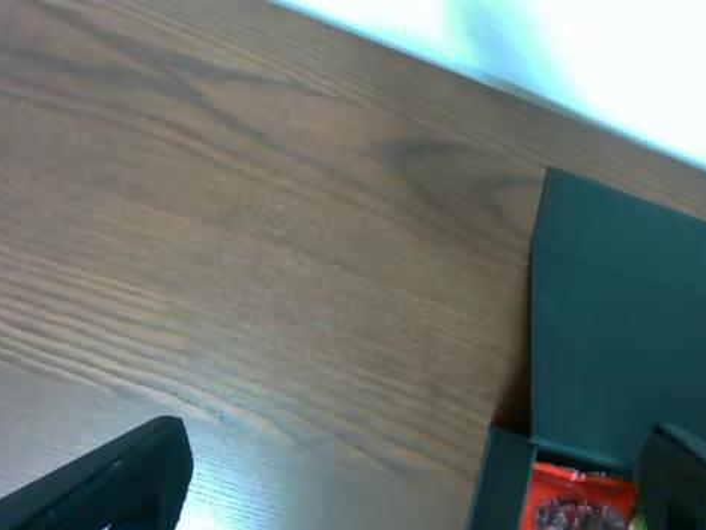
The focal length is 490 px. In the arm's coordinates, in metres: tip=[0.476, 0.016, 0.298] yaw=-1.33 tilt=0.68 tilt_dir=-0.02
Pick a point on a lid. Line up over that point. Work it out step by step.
Lid: pixel (632, 354)
Spot straight below the gripper: (328, 387)
Offset right in the image: about 0.244 m
Offset up in the image: about 0.029 m
Image right, in the arm's axes = (cos(yaw), sin(yaw)) = (cos(-1.33), sin(-1.33)) = (0.238, -0.971)
Image up, in the arm's axes = (-sin(yaw), cos(yaw)) = (0.971, 0.238)
Move = offset right * image right + offset up * image up = 0.244 * (0.238, -0.971) + 0.029 * (0.971, 0.238) = (0.086, -0.230) m
New position = tip + move = (0.476, 0.016) + (0.086, -0.230) = (0.562, -0.214) m
Length of the move = sqrt(0.086^2 + (-0.230)^2) = 0.246 m
Lined up before the move (within 0.02 m)? 0.246 >= 0.02, so no
